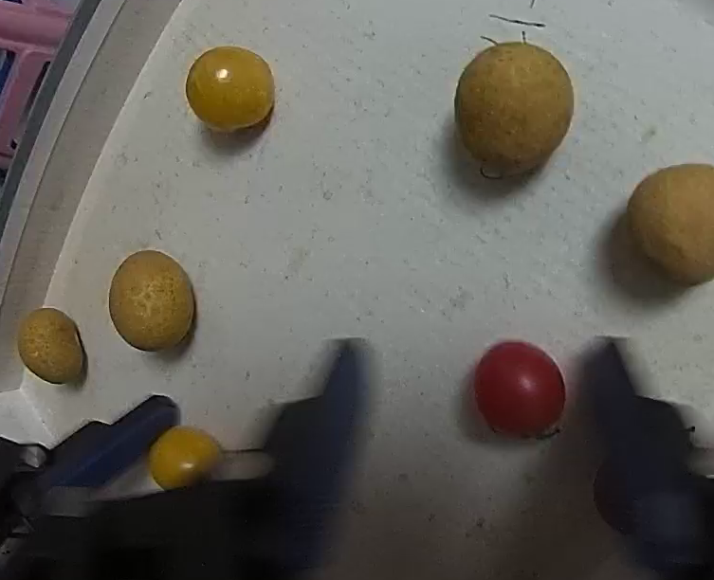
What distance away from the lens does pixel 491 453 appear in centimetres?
13.6

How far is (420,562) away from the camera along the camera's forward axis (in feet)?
0.49

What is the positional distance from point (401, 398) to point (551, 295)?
0.150 feet

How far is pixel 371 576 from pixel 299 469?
0.10 m

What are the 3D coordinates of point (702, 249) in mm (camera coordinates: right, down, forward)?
(61, -6, 91)

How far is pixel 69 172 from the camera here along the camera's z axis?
188 millimetres

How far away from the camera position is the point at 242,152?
159 mm

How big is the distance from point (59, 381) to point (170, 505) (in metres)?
0.14

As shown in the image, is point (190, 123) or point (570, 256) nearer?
point (570, 256)

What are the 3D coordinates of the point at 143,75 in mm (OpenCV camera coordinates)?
(-75, -69, 179)

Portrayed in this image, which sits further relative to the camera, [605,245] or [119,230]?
[119,230]

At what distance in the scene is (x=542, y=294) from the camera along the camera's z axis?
125 millimetres

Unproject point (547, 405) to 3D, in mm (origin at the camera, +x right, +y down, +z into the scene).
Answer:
(38, 25, 114)

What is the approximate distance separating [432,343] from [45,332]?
14.0 cm

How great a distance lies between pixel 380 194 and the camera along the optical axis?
14.0 centimetres

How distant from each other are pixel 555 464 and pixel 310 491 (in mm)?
74

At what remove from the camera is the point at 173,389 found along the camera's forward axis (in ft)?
0.60

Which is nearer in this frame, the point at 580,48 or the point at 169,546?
the point at 169,546

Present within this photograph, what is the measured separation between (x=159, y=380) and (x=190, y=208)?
58mm

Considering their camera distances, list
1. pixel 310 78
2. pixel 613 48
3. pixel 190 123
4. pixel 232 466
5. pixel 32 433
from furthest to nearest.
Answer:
pixel 32 433
pixel 190 123
pixel 310 78
pixel 613 48
pixel 232 466

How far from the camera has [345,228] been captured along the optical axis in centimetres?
14.6

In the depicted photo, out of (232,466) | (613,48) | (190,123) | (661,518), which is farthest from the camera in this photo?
(190,123)

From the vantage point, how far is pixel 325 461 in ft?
0.28
